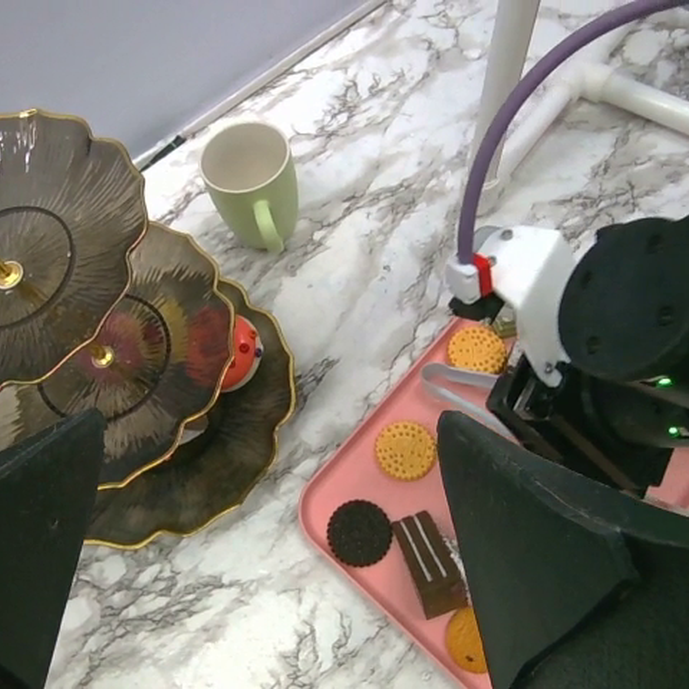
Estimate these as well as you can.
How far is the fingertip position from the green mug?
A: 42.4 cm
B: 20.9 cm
A
